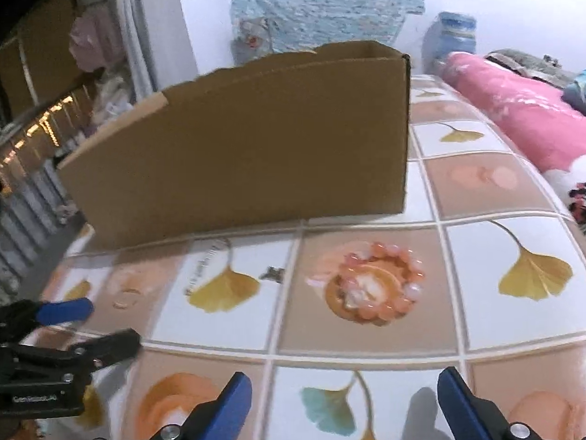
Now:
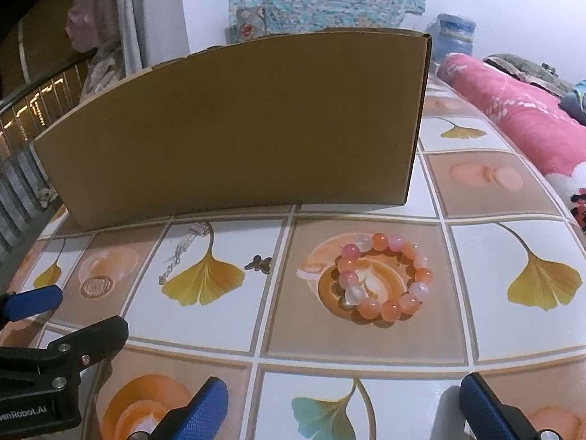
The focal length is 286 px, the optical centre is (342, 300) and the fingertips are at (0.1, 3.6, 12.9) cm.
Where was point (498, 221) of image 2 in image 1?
[491, 219]
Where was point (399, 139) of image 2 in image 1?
[391, 154]
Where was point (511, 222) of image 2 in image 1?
[505, 220]
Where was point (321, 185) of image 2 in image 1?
[324, 200]
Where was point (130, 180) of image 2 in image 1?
[152, 203]
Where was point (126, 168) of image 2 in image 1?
[148, 192]
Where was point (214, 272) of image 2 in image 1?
[233, 283]
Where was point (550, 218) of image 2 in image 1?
[543, 214]
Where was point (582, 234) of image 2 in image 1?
[576, 229]
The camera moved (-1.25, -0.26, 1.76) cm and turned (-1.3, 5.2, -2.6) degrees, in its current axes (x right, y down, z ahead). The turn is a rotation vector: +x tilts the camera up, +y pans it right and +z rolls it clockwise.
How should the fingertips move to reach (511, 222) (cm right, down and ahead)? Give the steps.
In image 1: (505, 220)
Lens distortion: too large to triangulate
Estimated depth: about 15.6 cm
Right of the camera: about 10.9 cm
Down from the camera: about -5.0 cm
Offset = (right, down, depth) - fingertips = (10.9, -5.0, 15.6) - (0.1, 3.6, 12.9) = (10.8, -8.6, 2.7) cm
If I closed now, would that point be between the fingertips? no
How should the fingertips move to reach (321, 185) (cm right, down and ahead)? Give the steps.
In image 1: (324, 200)
Lens distortion: too large to triangulate
Estimated depth: about 16.7 cm
Right of the camera: about -1.3 cm
Down from the camera: about -7.2 cm
Offset = (right, down, depth) - fingertips = (-1.3, -7.2, 16.7) - (0.1, 3.6, 12.9) = (-1.4, -10.8, 3.8) cm
If I closed now, would that point be between the fingertips? no
